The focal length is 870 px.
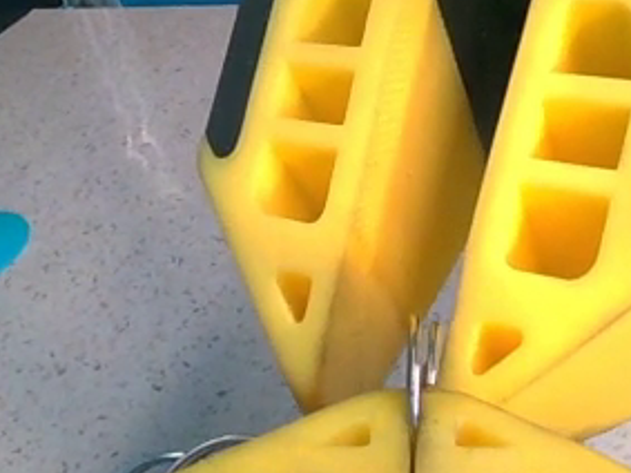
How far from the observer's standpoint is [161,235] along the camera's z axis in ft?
1.60

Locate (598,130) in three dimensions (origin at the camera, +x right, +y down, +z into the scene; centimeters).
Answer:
(3.2, -1.2, 9.6)

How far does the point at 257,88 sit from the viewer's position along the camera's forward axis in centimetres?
11.5

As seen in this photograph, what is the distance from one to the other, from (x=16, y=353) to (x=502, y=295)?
1.256ft

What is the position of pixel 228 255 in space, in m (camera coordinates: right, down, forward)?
(-0.044, 0.009, 0.461)

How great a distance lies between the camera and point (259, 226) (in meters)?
0.11

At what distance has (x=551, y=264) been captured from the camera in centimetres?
10.2

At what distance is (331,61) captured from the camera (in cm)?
11.1

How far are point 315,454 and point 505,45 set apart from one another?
8.9cm

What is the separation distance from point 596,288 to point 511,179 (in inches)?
0.61

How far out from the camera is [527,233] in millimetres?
99

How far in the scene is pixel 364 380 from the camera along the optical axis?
11.3 centimetres

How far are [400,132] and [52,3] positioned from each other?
807mm

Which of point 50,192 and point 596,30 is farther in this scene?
point 50,192

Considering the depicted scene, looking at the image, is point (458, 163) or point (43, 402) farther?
point (43, 402)

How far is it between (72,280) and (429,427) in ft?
1.36

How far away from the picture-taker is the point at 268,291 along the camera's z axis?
4.31 inches

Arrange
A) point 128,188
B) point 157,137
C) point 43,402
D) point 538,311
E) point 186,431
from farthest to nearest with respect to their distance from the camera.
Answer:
point 157,137, point 128,188, point 43,402, point 186,431, point 538,311

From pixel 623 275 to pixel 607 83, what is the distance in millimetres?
22

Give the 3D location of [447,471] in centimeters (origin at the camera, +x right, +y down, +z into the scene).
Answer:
(1.1, 2.0, 7.5)

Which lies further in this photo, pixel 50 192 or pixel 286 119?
pixel 50 192

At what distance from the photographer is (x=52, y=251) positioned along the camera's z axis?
500 mm

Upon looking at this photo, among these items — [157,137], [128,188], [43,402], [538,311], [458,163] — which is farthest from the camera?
[157,137]
